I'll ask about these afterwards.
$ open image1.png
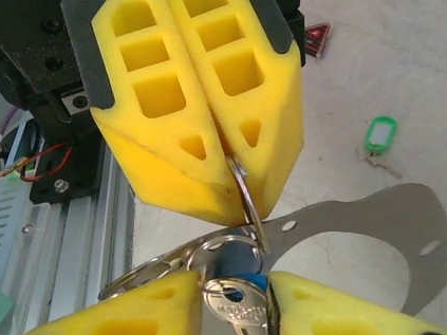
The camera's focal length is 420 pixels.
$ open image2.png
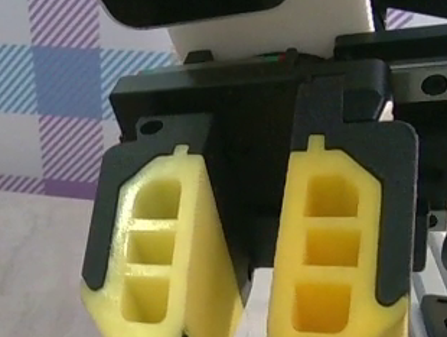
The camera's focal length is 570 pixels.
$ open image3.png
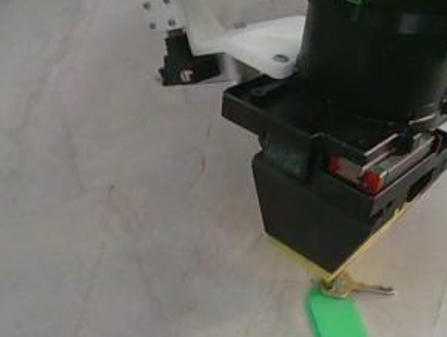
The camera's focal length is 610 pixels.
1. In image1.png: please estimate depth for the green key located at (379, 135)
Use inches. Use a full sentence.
The green key located at (379, 135) is at a depth of 14.7 inches.
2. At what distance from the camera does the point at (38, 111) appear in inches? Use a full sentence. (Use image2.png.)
From the look of it, the point at (38, 111) is 28.9 inches from the camera.
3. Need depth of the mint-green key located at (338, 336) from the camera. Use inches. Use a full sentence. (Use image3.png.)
The distance between the lens and the mint-green key located at (338, 336) is 10.8 inches.
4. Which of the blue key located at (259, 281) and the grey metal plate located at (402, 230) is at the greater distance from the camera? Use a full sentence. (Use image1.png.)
Of the blue key located at (259, 281) and the grey metal plate located at (402, 230), the one sitting further away is the grey metal plate.
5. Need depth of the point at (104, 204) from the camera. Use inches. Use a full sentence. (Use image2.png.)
The distance between the lens and the point at (104, 204) is 5.1 inches.
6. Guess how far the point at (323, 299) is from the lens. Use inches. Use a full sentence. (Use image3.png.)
In camera coordinates, the point at (323, 299) has a depth of 11.3 inches.
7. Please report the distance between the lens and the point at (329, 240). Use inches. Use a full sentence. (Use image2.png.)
Measured from the camera, the point at (329, 240) is 4.5 inches away.
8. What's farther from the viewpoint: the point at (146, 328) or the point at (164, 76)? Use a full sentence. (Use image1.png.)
In terms of distance to the camera, between the point at (146, 328) and the point at (164, 76) the larger belongs to the point at (164, 76).
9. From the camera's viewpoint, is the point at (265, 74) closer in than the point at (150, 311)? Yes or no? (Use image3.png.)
yes
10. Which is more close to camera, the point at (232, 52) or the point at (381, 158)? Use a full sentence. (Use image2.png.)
When the point at (232, 52) and the point at (381, 158) are compared by distance to the camera, the closer is the point at (381, 158).
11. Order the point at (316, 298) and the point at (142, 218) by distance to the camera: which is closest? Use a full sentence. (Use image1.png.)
When the point at (316, 298) and the point at (142, 218) are compared by distance to the camera, the closer is the point at (316, 298).
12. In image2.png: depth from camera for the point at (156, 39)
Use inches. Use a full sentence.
The distance from the camera to the point at (156, 39) is 26.9 inches.
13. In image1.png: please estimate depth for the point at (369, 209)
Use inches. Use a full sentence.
The image puts the point at (369, 209) at a depth of 13.1 inches.
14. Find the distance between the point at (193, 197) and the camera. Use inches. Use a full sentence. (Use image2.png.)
The distance from the camera to the point at (193, 197) comes out to 4.9 inches.
